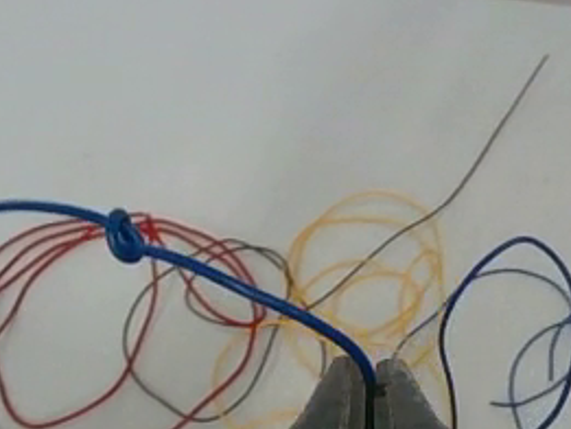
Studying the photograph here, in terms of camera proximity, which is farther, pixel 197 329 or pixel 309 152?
pixel 309 152

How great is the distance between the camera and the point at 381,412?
0.372 feet

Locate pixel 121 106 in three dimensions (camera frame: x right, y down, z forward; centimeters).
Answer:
(-13.3, -8.7, 72.9)

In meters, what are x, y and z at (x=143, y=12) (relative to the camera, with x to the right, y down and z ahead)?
(-0.126, -0.181, 0.804)

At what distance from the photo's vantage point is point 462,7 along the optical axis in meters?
0.704

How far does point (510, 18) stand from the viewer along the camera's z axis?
26.88 inches

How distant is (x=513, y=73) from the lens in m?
0.645

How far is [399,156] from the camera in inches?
24.35

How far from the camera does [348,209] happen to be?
600mm

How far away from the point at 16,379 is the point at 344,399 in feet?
1.649

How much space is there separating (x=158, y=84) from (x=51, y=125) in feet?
0.308

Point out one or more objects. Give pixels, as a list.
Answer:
- bright blue cable (239, 287)
- thin grey wire (484, 149)
- knot (121, 239)

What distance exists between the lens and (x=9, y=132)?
74.2 centimetres

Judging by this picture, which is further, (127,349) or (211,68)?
(211,68)

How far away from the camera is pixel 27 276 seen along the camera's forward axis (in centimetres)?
63.4

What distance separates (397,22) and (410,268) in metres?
0.248

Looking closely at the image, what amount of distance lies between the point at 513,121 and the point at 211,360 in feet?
0.897

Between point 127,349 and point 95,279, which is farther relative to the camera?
point 95,279
